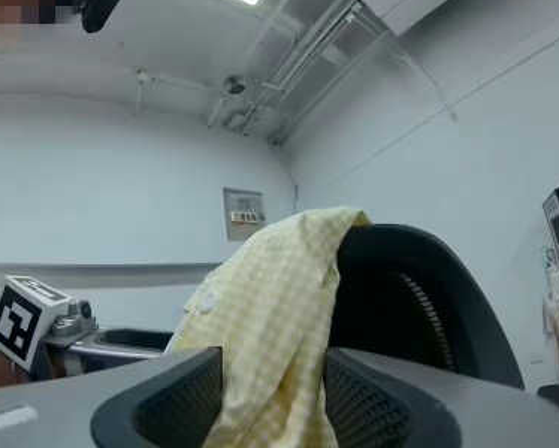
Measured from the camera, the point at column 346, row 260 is 0.5 feet away.
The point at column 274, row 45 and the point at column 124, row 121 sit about 5.3 feet from each other.
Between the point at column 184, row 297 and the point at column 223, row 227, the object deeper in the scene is the point at column 223, row 227.
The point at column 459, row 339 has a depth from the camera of 0.4 feet.
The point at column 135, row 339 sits 0.6 feet from the camera.
